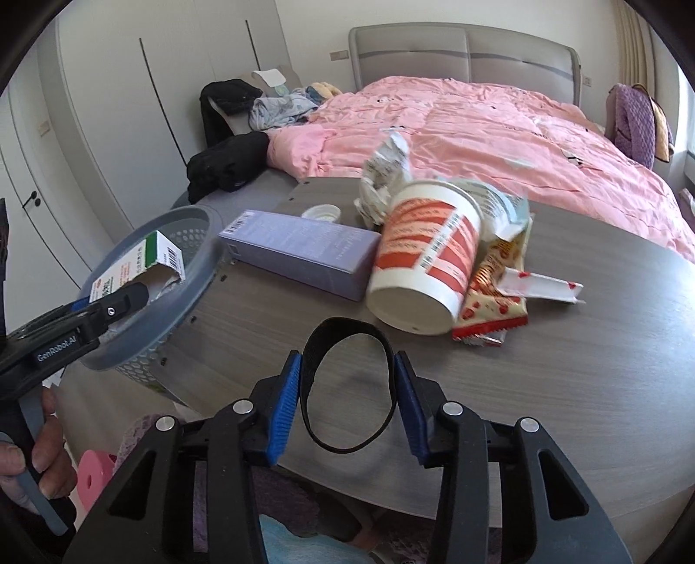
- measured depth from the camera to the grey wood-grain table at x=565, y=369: 4.9 in
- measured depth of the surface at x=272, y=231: 8.4 in
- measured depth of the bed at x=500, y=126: 26.3 in
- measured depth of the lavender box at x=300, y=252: 7.5 in
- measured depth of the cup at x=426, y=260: 5.2 in
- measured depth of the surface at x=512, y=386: 5.1 in
